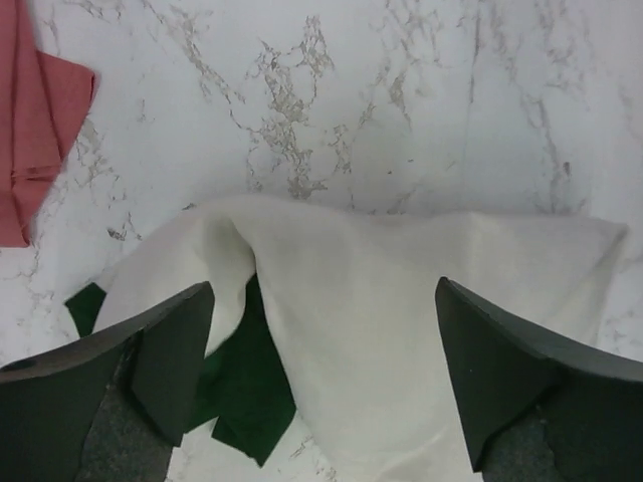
Which object lies further away from the lens, the spot at (491, 162) or the spot at (42, 371)? Tell me briefly.
I'd go with the spot at (491, 162).
How far into the scene is the spot at (217, 180), counting from the camera? Tell me briefly.
Approximately 12.9 inches.
How far is the spot at (42, 371) away from the spot at (491, 162)? Tell me briefly.
My estimate is 15.0 inches.
